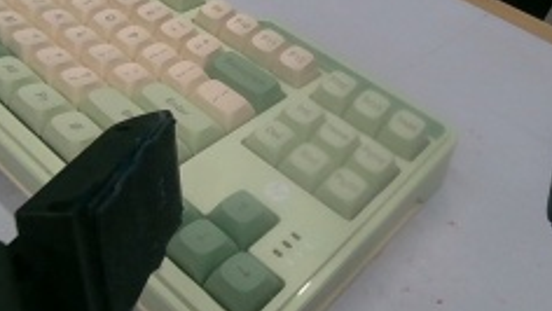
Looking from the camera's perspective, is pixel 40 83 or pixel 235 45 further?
pixel 235 45

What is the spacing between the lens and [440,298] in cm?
20.7

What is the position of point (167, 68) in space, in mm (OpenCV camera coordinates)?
(-50, -41, 243)

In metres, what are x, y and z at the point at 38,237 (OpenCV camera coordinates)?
(-0.030, 0.010, 0.069)

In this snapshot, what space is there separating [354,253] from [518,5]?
5.602 ft

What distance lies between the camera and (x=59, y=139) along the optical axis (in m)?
0.201

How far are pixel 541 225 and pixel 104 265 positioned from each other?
23.8 centimetres

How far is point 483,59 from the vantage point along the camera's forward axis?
36.9 centimetres

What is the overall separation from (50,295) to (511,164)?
26.8 cm

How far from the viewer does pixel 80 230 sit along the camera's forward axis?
0.225 feet

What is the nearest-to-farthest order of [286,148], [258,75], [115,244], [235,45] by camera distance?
1. [115,244]
2. [286,148]
3. [258,75]
4. [235,45]

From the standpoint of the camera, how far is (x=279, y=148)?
21.1cm

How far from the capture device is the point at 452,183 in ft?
0.855

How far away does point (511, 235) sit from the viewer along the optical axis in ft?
0.789

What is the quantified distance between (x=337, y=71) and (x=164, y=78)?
0.081 metres

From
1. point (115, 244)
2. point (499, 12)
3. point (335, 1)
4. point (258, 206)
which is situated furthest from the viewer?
point (499, 12)

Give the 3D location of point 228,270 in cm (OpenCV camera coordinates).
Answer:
(-1.5, 3.7, 16.8)

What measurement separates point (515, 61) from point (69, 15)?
1.023ft

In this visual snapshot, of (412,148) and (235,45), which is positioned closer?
(412,148)

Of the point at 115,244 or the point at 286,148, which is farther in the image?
the point at 286,148

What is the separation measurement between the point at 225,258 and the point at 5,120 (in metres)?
0.109

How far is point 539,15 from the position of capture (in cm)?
155.4

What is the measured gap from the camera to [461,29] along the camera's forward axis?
401mm
